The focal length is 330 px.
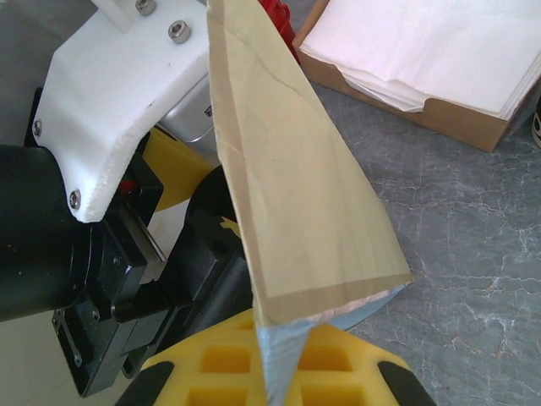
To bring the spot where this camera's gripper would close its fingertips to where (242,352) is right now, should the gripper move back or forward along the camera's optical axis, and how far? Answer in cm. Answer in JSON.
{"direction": "back", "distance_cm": 2.3}

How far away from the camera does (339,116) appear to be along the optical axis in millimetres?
354

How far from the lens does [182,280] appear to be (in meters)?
0.115

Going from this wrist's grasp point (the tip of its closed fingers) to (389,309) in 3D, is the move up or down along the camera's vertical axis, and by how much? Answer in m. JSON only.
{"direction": "down", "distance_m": 0.060}

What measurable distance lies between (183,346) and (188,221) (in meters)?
0.050

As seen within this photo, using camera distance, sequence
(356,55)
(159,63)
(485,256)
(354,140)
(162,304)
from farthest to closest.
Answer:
(354,140) → (356,55) → (485,256) → (162,304) → (159,63)

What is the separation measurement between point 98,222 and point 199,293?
1.55 inches

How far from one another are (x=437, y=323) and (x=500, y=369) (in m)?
0.050

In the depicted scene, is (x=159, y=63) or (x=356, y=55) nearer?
(x=159, y=63)

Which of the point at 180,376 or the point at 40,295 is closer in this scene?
the point at 180,376

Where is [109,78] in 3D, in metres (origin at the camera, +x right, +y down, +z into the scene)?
(-0.046, -0.034, 0.091)

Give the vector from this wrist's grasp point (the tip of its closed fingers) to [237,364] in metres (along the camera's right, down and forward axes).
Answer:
(-0.008, 0.001, -0.021)

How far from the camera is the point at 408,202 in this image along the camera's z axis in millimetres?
304

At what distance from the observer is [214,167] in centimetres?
20.3

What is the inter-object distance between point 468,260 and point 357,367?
25.9 cm

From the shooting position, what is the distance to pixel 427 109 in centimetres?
28.4

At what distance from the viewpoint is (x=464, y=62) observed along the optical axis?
0.272 metres

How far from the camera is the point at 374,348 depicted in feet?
0.225

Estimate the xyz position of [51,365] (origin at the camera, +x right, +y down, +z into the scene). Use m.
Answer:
(-0.281, 0.209, 0.413)

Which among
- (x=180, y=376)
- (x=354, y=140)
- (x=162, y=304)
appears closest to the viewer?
(x=180, y=376)

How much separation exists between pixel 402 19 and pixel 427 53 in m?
0.048

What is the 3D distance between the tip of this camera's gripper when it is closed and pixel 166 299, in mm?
39

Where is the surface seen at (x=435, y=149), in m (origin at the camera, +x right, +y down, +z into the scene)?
(0.151, -0.048, 0.307)

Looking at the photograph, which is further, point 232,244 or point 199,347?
point 232,244

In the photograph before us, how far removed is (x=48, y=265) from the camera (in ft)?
0.318

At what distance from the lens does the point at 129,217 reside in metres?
0.107

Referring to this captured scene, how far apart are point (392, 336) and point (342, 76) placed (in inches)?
9.49
